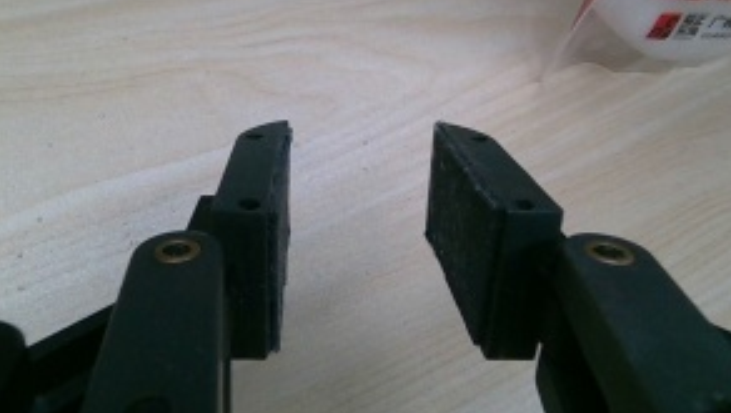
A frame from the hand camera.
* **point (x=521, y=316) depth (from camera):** 3 inches
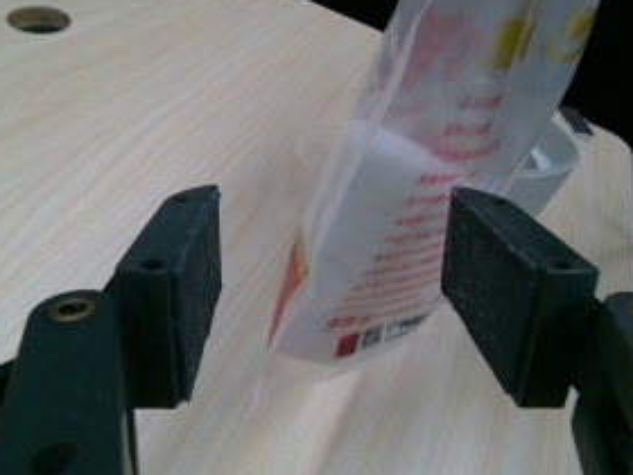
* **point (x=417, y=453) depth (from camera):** 9 inches
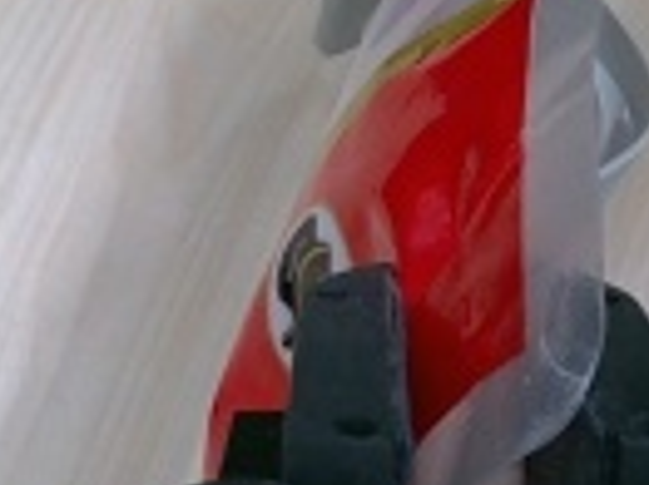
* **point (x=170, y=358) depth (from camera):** 14 inches
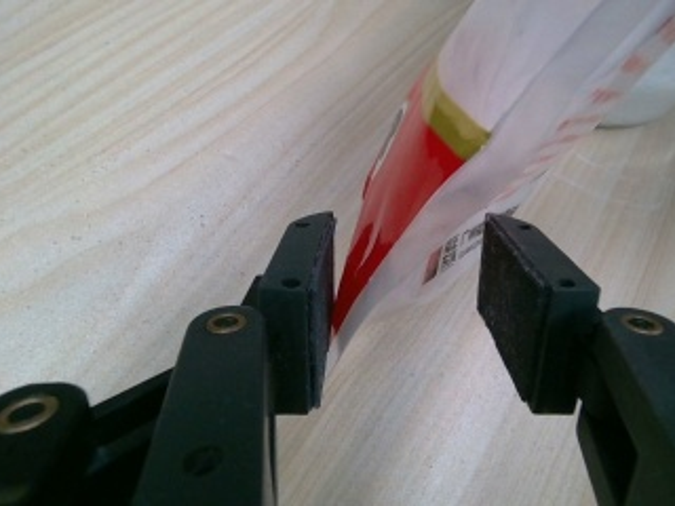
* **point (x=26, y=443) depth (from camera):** 2 inches
